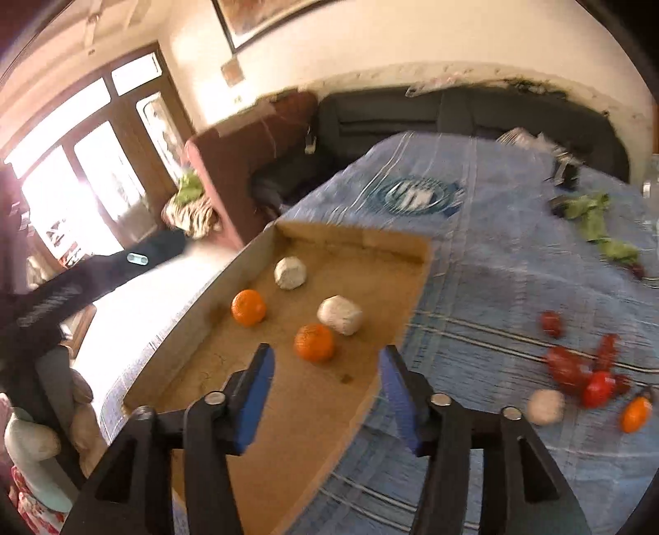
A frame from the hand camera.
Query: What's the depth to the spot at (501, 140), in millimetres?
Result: 741 mm
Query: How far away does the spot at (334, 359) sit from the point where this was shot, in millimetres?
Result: 202 mm
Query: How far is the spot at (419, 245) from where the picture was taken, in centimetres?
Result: 22.6 cm
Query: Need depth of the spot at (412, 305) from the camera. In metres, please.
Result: 0.180 m
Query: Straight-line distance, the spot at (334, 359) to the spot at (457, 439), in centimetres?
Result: 15.3 cm
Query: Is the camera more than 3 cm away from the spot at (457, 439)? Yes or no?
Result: Yes
